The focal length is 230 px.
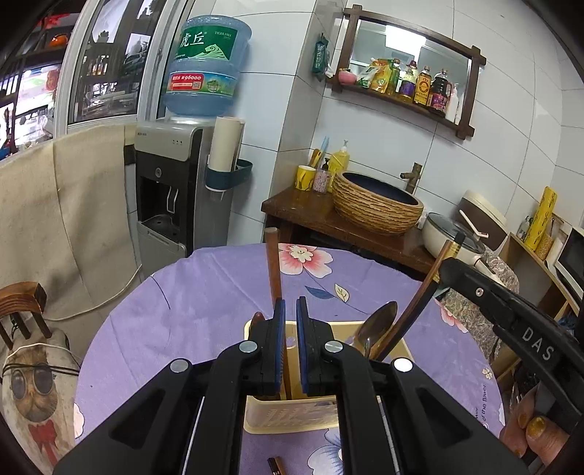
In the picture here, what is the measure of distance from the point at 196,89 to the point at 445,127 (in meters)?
1.085

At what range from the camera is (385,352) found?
186mm

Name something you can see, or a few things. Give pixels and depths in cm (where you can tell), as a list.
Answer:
- cream utensil basket (292, 418): 15.3 cm
- metal spoon (380, 322): 17.9 cm
- plain brown chopstick (272, 263)
- water dispenser (172, 190)
- chair (22, 303)

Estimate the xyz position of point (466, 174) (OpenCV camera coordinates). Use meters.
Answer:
(0.891, -0.361, 0.843)

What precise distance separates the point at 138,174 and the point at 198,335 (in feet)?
2.319

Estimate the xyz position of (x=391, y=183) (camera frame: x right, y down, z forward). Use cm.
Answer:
(50.3, -31.1, 102.1)

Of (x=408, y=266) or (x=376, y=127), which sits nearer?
(x=408, y=266)

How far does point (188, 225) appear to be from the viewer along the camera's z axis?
2.322 ft

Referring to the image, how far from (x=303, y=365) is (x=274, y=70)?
0.869 meters

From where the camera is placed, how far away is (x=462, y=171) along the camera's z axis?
845 millimetres

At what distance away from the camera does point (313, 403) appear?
12.4 centimetres

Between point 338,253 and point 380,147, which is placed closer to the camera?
point 338,253

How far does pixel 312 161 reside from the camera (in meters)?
1.058

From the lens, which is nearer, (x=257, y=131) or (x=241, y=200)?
(x=257, y=131)

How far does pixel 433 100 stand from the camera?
26.84 inches

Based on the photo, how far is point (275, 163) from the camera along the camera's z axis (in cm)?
79.0

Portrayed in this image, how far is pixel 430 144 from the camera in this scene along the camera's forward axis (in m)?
0.862

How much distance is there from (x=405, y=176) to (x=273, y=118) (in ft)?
1.976
